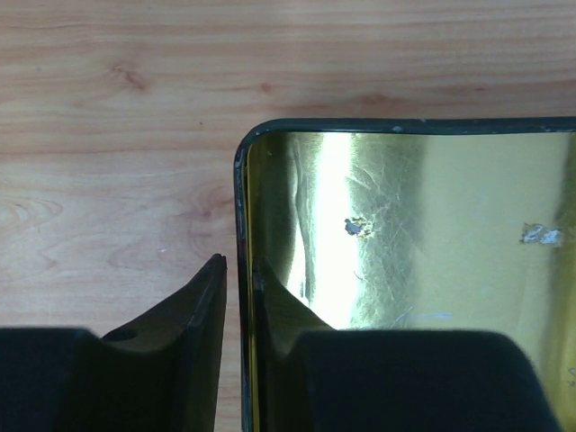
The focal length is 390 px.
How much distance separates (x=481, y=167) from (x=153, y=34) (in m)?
0.144

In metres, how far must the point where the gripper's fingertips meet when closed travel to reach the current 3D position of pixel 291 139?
0.055

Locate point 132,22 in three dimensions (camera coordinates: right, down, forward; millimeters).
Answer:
(-63, -79, 151)

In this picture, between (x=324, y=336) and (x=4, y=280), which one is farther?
(x=4, y=280)

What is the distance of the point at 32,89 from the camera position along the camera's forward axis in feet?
0.508

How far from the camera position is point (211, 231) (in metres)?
0.173

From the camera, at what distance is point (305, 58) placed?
0.517 ft

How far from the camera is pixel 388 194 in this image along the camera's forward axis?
6.49 inches

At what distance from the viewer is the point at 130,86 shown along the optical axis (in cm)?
15.7

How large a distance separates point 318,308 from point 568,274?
0.108m

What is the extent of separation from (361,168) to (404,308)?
0.067 meters

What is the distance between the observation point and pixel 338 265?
0.173m

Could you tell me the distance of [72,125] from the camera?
0.159 metres

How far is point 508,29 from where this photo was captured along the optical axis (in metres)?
0.159

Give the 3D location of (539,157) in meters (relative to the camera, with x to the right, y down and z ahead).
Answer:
(0.100, -0.024, 0.163)

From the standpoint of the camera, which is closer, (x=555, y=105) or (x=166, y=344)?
(x=166, y=344)

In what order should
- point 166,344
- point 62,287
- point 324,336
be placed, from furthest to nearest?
point 62,287
point 166,344
point 324,336

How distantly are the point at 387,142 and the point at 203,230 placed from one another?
3.42 inches

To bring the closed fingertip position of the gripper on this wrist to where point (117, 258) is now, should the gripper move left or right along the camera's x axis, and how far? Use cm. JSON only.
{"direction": "left", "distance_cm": 6.0}

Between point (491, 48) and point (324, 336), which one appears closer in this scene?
point (324, 336)

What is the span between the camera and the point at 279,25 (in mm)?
154

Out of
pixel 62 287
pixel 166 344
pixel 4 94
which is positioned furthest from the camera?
pixel 62 287

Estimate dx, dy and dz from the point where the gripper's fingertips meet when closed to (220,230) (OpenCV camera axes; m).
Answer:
(-0.012, -0.012, 0.024)

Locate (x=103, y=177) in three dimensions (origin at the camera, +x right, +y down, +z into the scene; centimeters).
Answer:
(-8.2, -1.7, 16.5)

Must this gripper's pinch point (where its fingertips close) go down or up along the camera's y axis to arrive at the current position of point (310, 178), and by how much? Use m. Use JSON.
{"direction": "up", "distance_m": 0.034}

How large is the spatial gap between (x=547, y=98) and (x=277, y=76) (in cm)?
11.0

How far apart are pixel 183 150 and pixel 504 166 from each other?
0.132m
